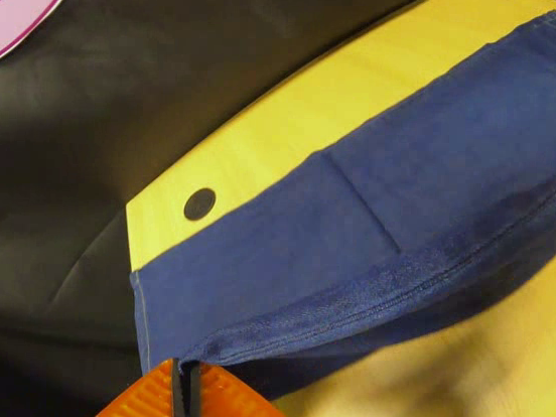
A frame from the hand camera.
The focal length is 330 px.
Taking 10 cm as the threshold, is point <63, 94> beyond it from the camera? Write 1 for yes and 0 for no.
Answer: 1
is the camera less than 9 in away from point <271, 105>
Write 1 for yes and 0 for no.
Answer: 0
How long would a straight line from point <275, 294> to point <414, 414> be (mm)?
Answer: about 182 mm
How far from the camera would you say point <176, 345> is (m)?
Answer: about 0.309 m
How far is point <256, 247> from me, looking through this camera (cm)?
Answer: about 34.5 cm
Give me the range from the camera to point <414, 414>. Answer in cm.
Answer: about 18.1 cm
